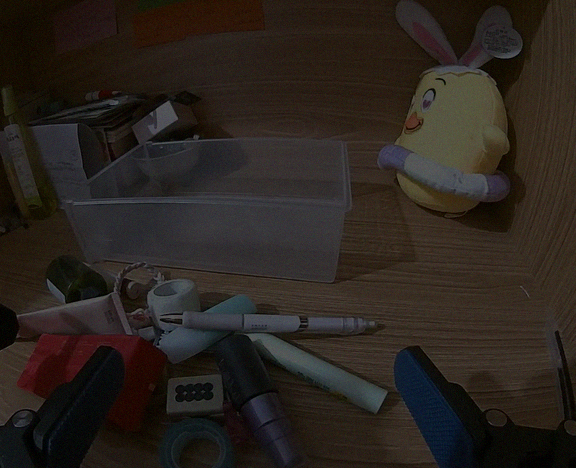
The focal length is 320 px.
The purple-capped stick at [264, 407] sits 149 millimetres from the camera.
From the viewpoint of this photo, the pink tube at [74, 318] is 189 millimetres away.
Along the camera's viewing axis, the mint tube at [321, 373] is 179 millimetres out.
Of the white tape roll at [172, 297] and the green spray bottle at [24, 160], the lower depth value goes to the white tape roll.
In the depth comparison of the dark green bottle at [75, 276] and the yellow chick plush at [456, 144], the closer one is the dark green bottle.
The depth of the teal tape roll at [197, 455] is 142 millimetres.
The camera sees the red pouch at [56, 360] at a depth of 171 millimetres.
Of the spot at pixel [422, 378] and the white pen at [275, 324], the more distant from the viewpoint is the white pen at [275, 324].
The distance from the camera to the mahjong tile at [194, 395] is 160 millimetres.
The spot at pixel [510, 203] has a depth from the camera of 324 millimetres.
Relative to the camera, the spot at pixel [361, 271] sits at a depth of 277 millimetres.
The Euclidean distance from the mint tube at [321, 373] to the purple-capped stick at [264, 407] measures 45 millimetres.
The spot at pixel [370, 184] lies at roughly 429 millimetres from the camera.
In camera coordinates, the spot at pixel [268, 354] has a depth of 193 millimetres.
